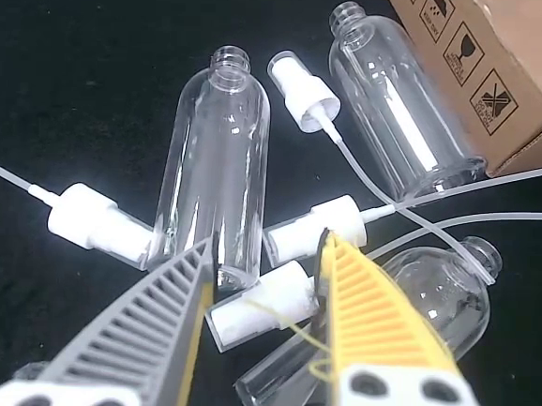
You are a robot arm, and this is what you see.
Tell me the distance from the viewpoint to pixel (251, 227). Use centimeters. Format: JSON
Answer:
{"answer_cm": 17.7}
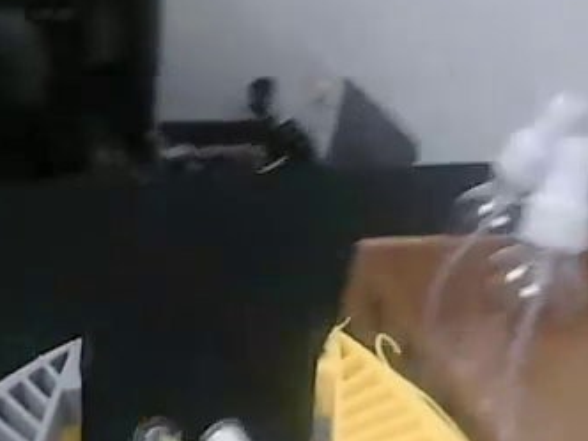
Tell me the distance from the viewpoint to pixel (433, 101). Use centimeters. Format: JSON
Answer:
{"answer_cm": 132.5}
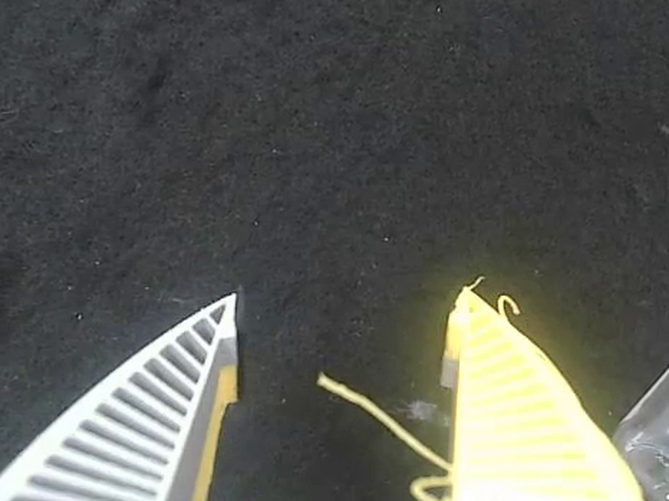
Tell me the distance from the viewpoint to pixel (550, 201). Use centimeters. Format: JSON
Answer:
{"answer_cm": 21.4}
